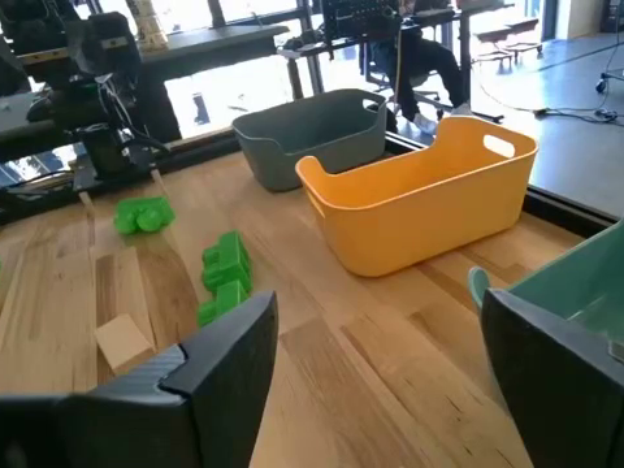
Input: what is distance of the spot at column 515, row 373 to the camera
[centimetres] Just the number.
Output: 8.5
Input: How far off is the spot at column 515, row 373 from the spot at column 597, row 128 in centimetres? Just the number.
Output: 330.1
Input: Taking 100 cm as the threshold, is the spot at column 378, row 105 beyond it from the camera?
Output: No
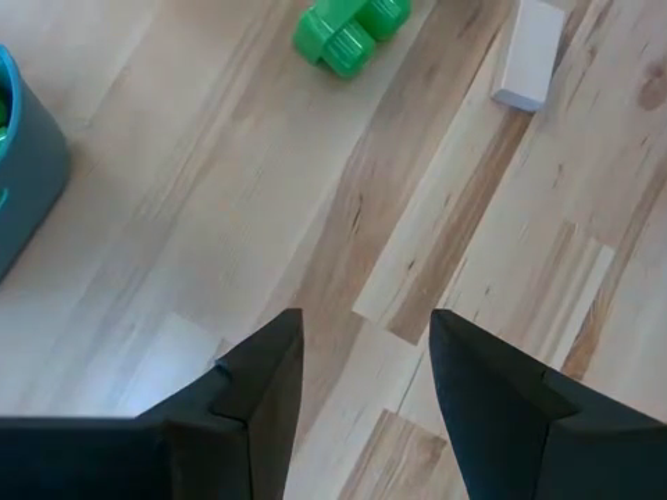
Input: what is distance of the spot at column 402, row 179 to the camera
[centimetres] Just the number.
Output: 26.8
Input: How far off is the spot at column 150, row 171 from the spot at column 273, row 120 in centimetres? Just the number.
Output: 7.4
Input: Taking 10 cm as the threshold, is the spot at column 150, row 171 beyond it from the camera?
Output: Yes
